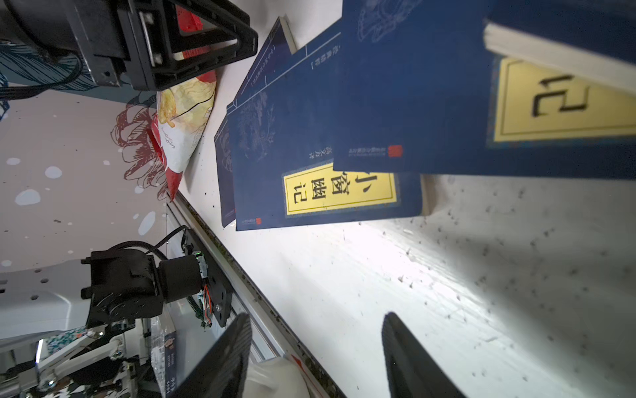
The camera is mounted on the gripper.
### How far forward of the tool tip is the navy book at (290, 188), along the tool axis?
10.3 cm.

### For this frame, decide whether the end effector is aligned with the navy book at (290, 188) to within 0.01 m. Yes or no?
No.

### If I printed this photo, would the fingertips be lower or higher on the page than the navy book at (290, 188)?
Lower.

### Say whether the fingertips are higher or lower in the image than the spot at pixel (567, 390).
Higher.

